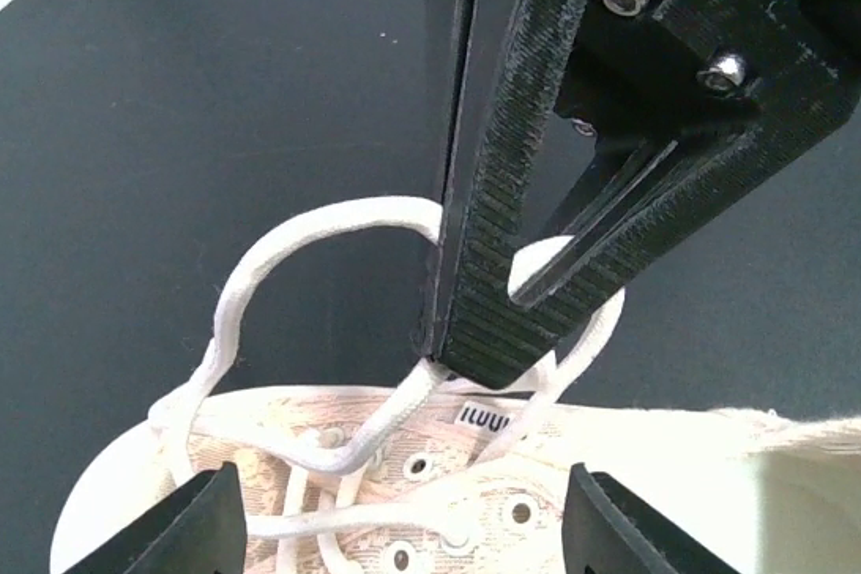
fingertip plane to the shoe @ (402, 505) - 1.8 inches
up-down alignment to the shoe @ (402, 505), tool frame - down by 1.8 inches
